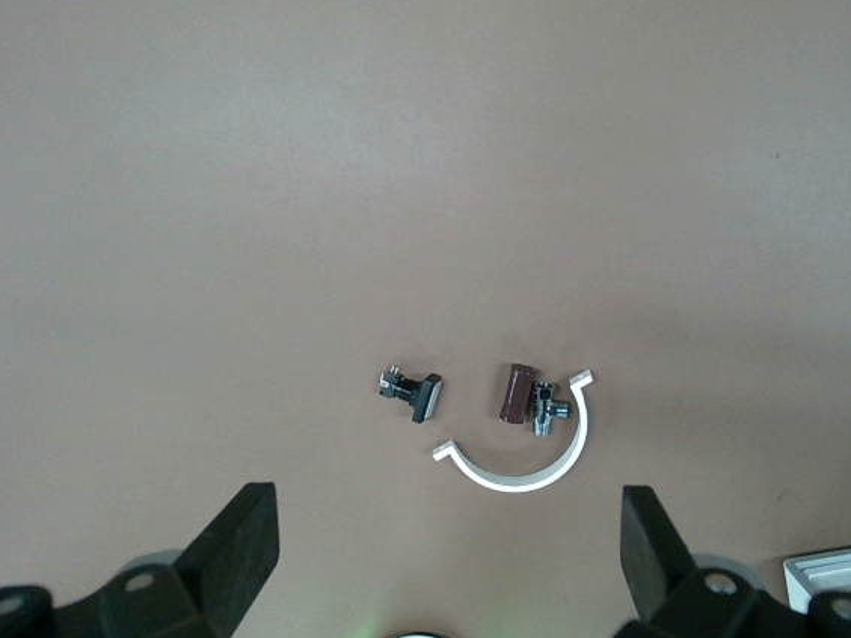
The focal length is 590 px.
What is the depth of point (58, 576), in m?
0.71
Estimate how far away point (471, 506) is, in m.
0.68
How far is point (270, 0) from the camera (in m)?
0.60
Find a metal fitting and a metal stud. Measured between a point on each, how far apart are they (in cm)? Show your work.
Metal fitting: at (545, 409), depth ~ 64.1 cm
Metal stud: at (414, 389), depth ~ 64.5 cm
Gap in the image plane ~ 14.6 cm
Depth gap = 64.5 - 64.1 = 0.4 cm
Distance = sqrt(gap in the image plane**2 + depth gap**2) = sqrt(14.6**2 + 0.4**2) = 14.6 cm
